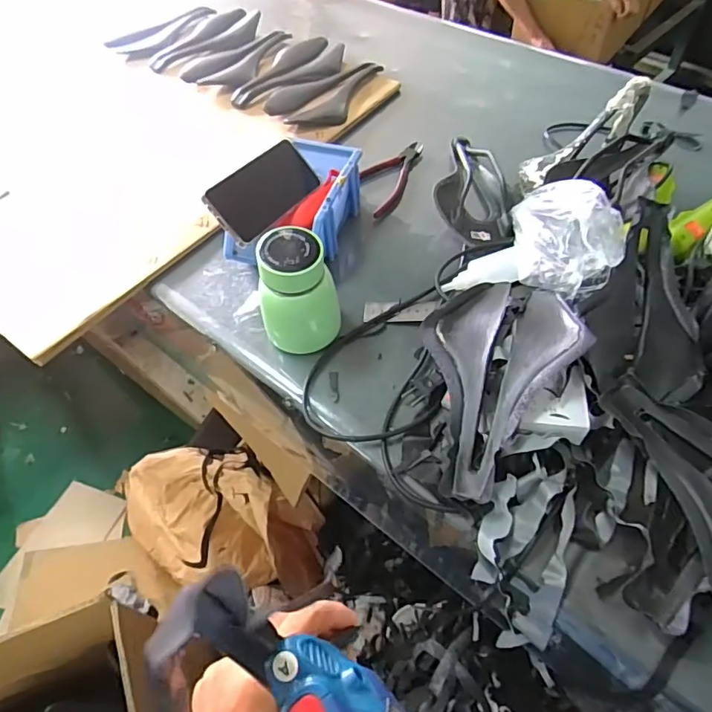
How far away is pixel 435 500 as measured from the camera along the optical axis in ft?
1.527

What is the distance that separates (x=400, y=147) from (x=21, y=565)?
50.60 inches

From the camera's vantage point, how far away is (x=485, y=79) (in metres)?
0.883

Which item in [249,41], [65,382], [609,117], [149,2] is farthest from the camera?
[65,382]

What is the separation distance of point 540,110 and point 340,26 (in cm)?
49.3

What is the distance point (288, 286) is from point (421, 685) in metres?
0.449

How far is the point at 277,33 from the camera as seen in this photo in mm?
986

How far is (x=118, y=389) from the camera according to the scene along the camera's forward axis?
1535 mm

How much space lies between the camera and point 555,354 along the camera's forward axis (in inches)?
18.58

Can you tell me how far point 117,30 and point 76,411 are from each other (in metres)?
1.012

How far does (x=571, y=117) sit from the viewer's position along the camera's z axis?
0.798 m

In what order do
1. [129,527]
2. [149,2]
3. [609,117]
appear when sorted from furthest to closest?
[129,527] > [149,2] > [609,117]

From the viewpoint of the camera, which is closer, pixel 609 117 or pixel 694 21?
pixel 609 117

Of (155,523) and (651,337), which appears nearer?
(651,337)

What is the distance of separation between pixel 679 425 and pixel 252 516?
73.7cm

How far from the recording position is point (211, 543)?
108.9cm

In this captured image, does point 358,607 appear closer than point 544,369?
No

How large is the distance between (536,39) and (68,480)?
1.942 metres

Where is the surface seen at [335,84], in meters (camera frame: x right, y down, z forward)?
(-0.034, -0.449, 0.864)

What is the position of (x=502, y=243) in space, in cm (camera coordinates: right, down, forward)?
(17.8, -13.6, 63.3)

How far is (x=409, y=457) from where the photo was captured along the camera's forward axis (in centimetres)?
49.0

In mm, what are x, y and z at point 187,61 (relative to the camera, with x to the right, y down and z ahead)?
(-303, -531, 943)

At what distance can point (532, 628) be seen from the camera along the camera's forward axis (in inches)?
17.39
